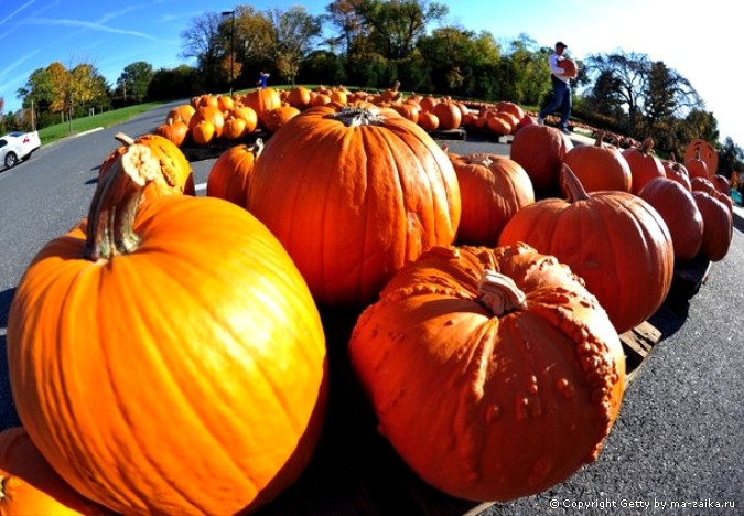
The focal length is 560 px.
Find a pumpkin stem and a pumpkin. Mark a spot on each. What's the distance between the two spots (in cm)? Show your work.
Pumpkin stem: pixel (119, 204), depth: about 68.6 cm
Pumpkin: pixel (489, 369), depth: about 71.9 cm
Difference in the image plane: about 50.3 cm
Depth difference = 71.9 - 68.6 = 3.3 cm
Total distance = sqrt(difference in the image plane^2 + depth difference^2) = sqrt(50.3^2 + 3.3^2) = 50.4 cm
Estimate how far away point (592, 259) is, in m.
0.976
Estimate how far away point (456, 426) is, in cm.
71.3
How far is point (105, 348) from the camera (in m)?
0.654
